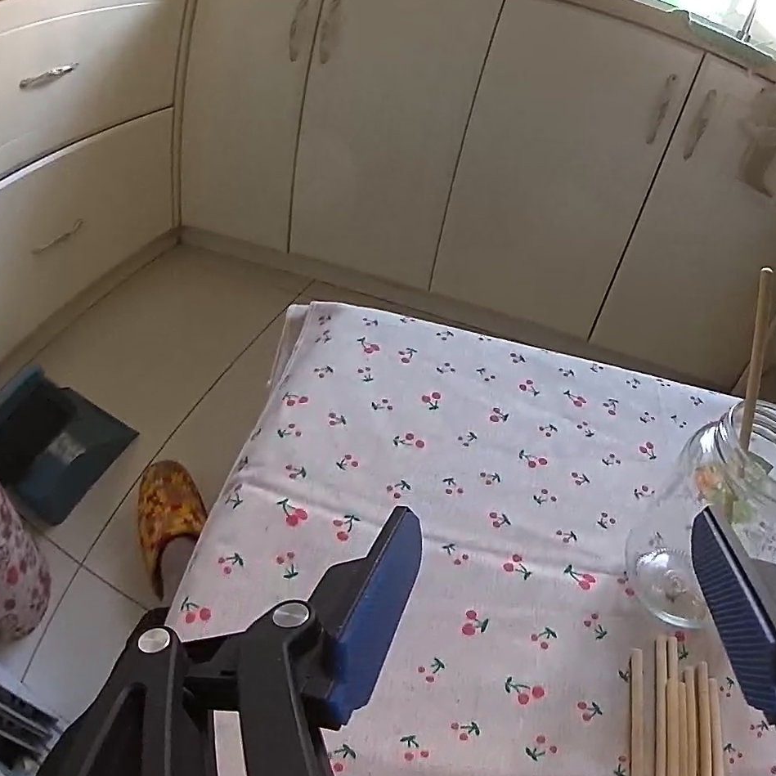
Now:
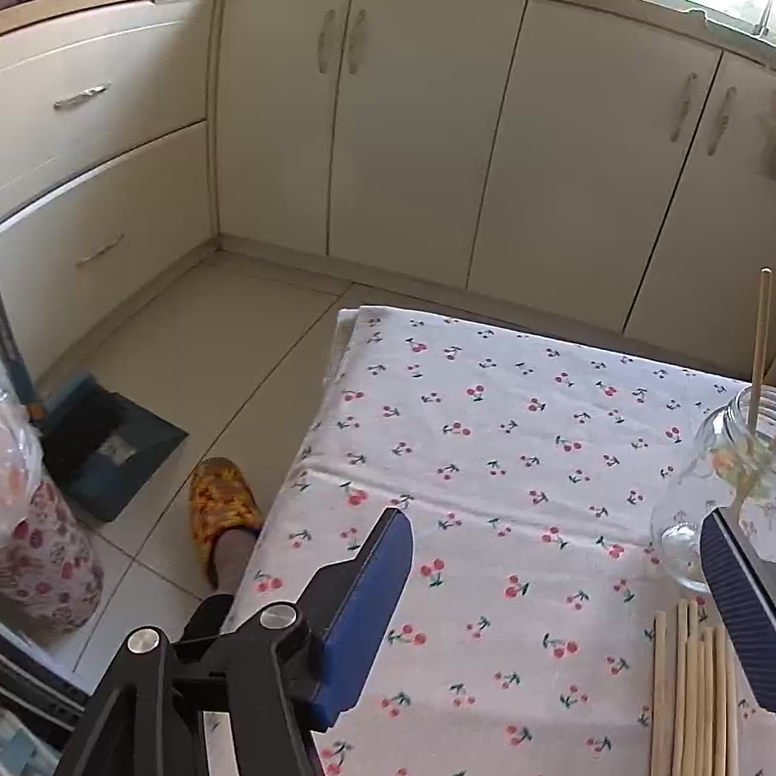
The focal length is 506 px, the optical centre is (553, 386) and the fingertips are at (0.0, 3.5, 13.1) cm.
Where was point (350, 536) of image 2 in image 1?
[287, 560]
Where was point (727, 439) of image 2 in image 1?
[716, 457]
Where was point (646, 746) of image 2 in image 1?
out of view
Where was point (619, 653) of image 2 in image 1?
[591, 698]
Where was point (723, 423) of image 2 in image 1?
[713, 439]
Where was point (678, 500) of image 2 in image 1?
[655, 523]
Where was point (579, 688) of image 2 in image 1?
[547, 739]
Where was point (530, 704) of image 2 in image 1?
[492, 757]
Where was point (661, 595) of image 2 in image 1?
[636, 631]
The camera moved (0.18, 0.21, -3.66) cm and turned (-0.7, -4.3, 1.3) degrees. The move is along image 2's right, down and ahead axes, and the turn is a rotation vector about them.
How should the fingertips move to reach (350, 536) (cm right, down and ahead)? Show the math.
Match in image 1: (287, 560)
Lens distortion: too large to triangulate
Depth ≈ 26.1 cm
Right of the camera ≈ -11.5 cm
Down from the camera ≈ 8.5 cm
From the fingertips = (right, down, depth) - fingertips = (-11.5, 8.5, 26.1) - (0.0, 3.5, 13.1) = (-11.5, 5.0, 13.0) cm
If I closed now, would that point be between the fingertips? no
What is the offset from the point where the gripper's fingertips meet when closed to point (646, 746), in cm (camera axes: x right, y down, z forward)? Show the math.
Match in image 1: out of view, so can't triangulate
Depth ≈ 20.8 cm
Right of the camera ≈ 4.8 cm
Down from the camera ≈ 18.5 cm
From the fingertips = (right, down, depth) - fingertips = (4.8, 18.5, 20.8) - (0.0, 3.5, 13.1) = (4.8, 15.0, 7.7) cm
If I closed now, would that point be between the fingertips? no
